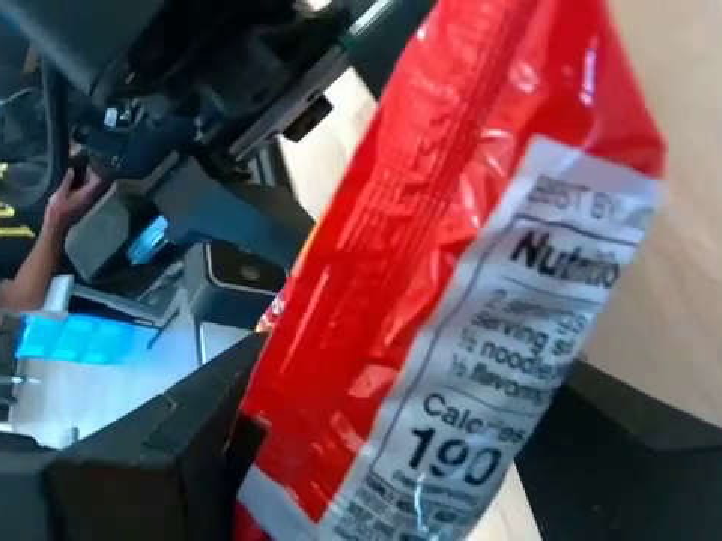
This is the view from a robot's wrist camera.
how far to the packet near (477,238) from the fingertips
Report lengths in cm. Digits only. 5.4
